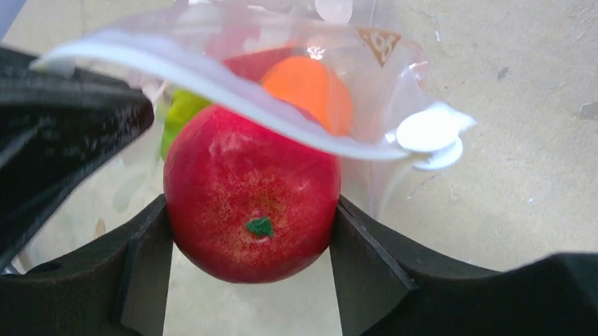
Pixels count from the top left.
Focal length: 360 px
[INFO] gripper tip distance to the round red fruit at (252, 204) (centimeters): 3.4
